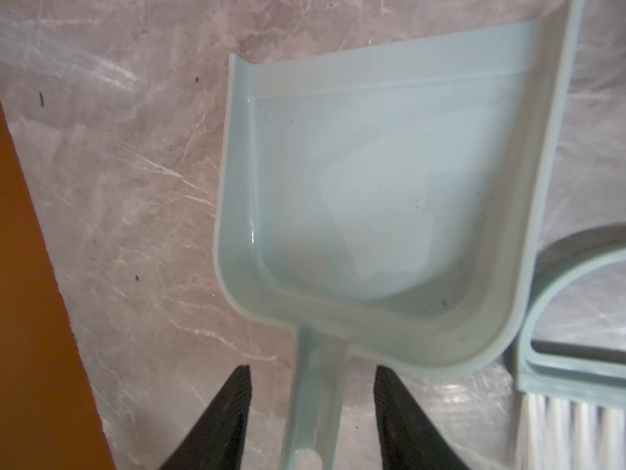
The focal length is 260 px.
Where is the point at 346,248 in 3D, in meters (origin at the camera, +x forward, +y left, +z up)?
(0.123, -0.015, -0.006)

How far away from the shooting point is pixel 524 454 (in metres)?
0.10

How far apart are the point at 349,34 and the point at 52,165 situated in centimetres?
26.8

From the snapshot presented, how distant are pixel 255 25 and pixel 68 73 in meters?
0.18

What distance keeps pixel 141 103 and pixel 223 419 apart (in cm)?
18.3

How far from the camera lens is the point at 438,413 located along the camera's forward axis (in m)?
0.11

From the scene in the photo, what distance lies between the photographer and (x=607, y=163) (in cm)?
8.3

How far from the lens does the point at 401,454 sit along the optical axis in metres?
0.07

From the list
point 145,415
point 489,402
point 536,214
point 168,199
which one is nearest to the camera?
point 536,214

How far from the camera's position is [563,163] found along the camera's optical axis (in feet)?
0.29

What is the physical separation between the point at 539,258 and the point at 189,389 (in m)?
0.21

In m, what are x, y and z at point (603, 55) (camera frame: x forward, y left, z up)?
(0.081, -0.091, 0.052)

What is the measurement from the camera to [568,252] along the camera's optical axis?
0.09 metres

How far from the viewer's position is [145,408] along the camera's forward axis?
204 mm

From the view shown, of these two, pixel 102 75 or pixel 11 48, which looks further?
pixel 11 48

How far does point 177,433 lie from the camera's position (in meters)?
0.19

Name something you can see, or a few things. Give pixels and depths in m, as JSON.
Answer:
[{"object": "dustpan", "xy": [373, 183], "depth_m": 0.115}]

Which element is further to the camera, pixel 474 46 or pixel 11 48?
pixel 11 48
